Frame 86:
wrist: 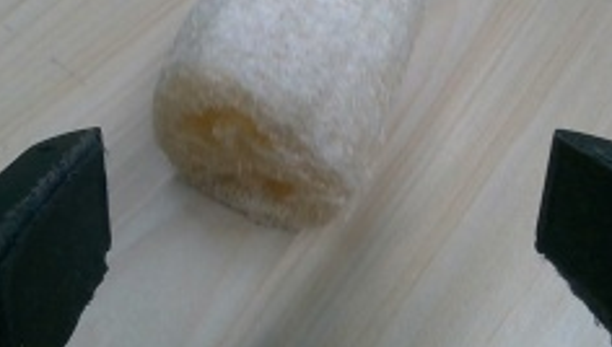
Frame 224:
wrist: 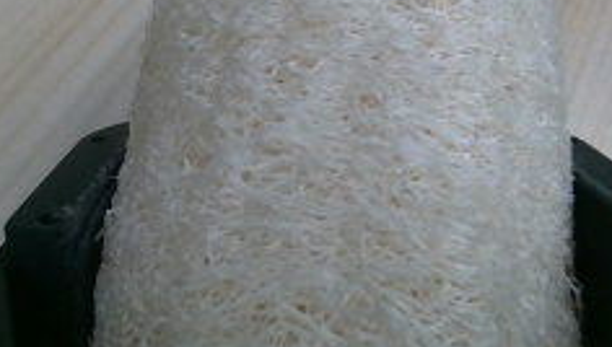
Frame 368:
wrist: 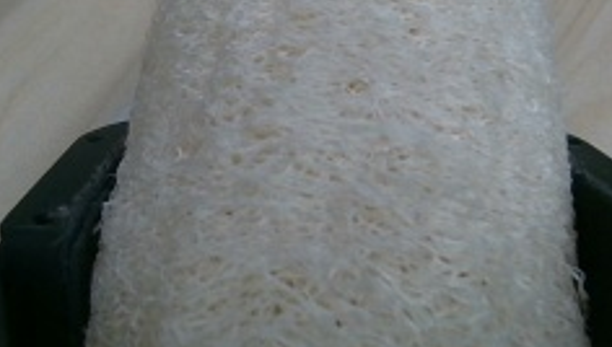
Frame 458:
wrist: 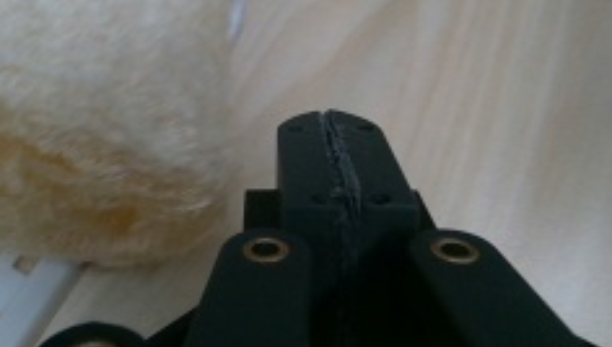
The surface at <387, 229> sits 0.080 m from the camera.
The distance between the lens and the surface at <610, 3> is 0.189 m.
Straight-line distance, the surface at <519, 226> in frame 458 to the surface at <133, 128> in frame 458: 0.109 m.
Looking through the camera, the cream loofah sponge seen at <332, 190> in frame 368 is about 0.054 m away.
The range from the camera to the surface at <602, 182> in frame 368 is 0.077 m.
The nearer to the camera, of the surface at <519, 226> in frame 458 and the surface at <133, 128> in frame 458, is the surface at <133, 128> in frame 458.
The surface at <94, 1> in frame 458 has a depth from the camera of 0.088 m.
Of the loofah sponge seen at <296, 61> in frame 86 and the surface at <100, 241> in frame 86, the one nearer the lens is the surface at <100, 241> in frame 86.
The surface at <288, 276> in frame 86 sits 0.170 m from the camera.
